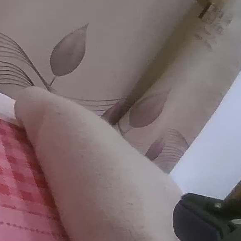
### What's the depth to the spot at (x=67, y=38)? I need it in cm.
45.2

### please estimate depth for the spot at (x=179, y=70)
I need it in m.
0.532

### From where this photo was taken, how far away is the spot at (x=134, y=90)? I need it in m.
0.564

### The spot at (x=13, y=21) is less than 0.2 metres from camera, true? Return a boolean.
False

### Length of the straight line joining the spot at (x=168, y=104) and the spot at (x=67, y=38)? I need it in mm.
222

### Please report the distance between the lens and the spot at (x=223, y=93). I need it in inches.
27.0

